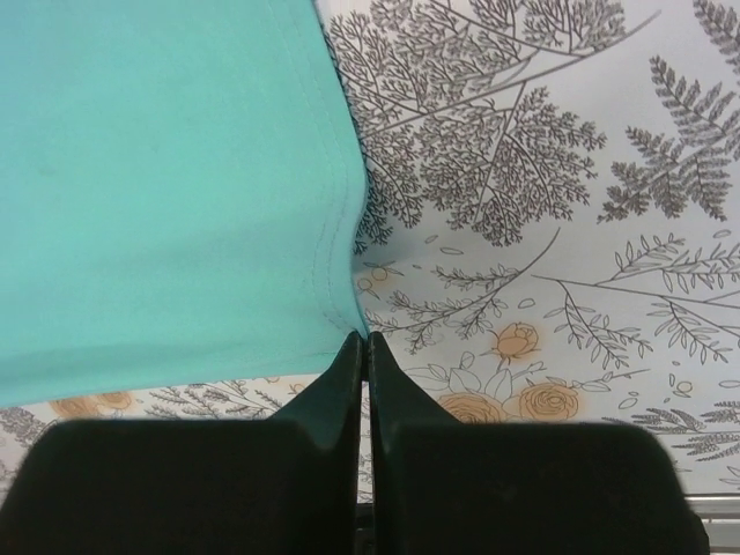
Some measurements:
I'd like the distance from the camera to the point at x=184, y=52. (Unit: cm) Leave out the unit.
16.5
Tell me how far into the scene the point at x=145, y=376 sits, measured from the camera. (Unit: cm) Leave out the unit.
26.0
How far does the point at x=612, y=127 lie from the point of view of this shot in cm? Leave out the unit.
14.9
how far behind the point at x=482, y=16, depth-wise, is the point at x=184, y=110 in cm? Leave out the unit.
3.5
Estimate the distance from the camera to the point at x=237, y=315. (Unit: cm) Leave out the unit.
21.9
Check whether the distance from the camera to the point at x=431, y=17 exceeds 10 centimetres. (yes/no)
yes
